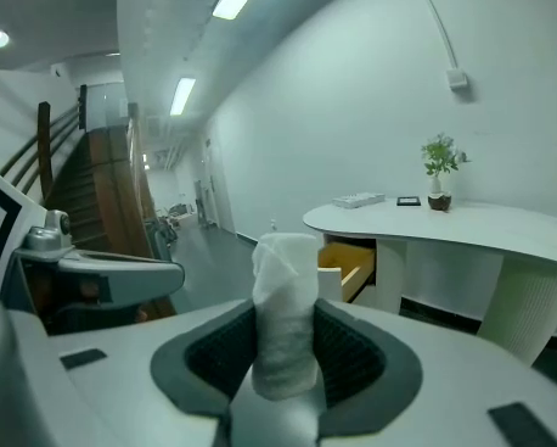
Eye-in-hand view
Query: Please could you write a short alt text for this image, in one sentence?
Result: A gripper holding a white bundle in a white-walled room with a desk and a staircase.
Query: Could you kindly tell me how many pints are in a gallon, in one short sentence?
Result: There are 8 pints in a gallon.
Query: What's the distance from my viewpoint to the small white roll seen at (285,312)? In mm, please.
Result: 88 mm
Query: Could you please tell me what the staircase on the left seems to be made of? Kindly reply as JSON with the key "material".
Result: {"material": "wood"}
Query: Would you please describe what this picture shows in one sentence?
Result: A dark two-sided gripper holds a soft-looking white bundle in a room with a curved white desk, a potted plant, an open drawer and a staircase leading up on the left.
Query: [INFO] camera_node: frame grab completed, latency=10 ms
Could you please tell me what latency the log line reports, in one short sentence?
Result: The reported latency is 10 ms.
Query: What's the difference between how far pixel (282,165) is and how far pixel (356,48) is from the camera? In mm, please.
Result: 888 mm
